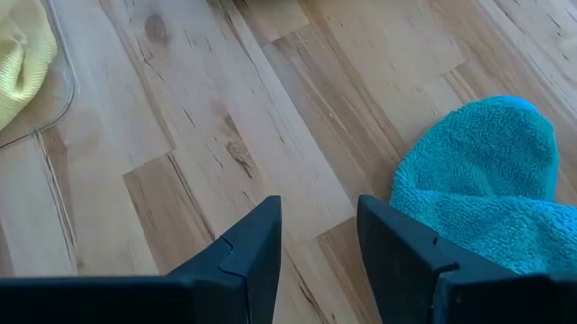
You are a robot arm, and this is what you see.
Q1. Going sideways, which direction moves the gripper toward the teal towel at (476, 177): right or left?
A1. right

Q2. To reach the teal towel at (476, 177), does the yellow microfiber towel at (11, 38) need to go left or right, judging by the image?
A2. right

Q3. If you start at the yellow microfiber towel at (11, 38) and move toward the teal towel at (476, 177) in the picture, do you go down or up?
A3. down

